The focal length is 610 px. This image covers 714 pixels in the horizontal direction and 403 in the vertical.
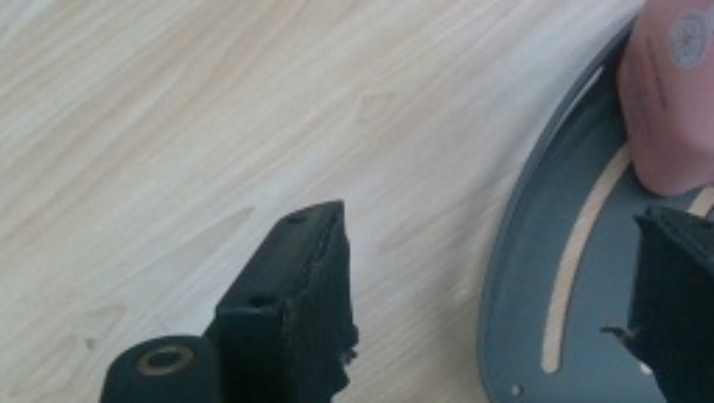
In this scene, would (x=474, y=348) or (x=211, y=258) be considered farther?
(x=211, y=258)

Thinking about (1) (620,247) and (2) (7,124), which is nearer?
(1) (620,247)

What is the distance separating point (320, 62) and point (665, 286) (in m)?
0.24

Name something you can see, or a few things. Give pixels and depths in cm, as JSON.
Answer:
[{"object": "tray", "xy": [572, 359], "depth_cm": 23.8}]

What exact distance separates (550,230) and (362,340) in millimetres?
94

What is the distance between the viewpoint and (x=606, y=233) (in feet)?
0.82

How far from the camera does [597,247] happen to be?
0.25m

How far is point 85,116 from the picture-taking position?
0.32 m

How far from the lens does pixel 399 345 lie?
25.7 cm

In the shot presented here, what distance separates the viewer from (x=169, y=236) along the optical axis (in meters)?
0.29

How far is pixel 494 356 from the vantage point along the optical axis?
244 millimetres

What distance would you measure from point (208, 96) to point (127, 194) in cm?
6.0

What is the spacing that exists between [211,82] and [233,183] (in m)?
0.05

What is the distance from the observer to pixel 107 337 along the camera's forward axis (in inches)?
11.14

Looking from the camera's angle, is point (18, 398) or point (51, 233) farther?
point (51, 233)

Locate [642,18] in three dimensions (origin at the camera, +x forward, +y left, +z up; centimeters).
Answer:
(21.3, -10.4, 6.7)

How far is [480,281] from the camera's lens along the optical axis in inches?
10.14

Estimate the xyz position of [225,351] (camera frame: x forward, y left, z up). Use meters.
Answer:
(0.076, 0.016, -0.018)
